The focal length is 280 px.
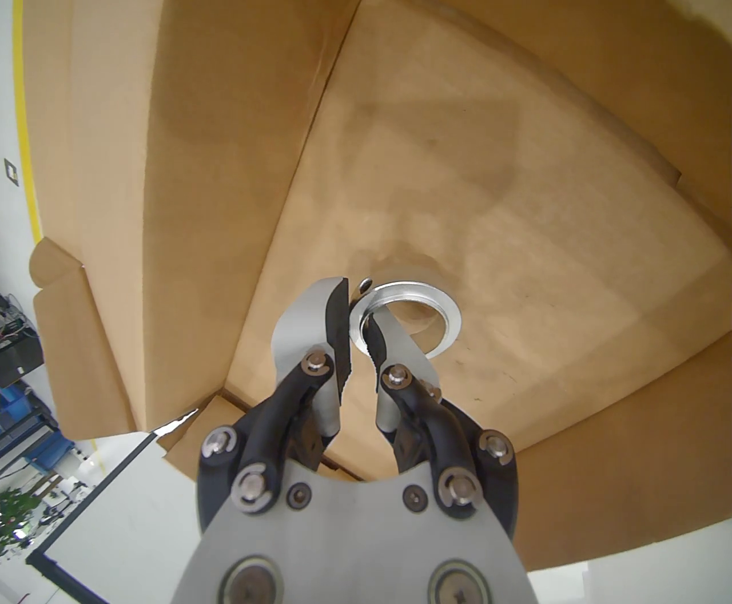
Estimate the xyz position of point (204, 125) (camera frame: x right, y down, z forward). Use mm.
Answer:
(-51, -60, 87)

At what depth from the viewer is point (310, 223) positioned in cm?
14.3

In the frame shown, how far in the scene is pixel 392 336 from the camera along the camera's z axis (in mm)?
103

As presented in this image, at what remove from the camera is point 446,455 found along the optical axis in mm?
65

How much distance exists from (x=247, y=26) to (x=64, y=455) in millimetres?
5318

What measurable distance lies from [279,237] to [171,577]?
2.160 feet

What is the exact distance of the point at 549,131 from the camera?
93mm

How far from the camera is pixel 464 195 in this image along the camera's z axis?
113 millimetres

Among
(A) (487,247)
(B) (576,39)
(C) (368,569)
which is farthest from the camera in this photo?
(A) (487,247)

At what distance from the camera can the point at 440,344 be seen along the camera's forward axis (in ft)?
0.44

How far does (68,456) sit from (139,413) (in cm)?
518.1

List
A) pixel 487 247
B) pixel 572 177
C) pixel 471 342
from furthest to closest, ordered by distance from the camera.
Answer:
pixel 471 342 > pixel 487 247 > pixel 572 177

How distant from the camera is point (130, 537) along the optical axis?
458 mm

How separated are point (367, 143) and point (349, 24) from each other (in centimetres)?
4.2

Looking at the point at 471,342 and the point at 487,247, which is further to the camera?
the point at 471,342

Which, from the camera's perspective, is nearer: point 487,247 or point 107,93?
point 107,93

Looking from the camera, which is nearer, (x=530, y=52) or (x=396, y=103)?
(x=530, y=52)

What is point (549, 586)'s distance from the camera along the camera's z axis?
0.794 ft

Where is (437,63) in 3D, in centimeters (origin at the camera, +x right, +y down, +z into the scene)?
(2.9, -8.8, 9.4)

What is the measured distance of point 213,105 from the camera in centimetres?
8.4

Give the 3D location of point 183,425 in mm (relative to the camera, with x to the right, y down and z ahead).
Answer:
(-149, 103, 229)

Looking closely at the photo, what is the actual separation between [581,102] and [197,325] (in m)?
0.20

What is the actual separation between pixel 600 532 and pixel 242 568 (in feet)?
0.51
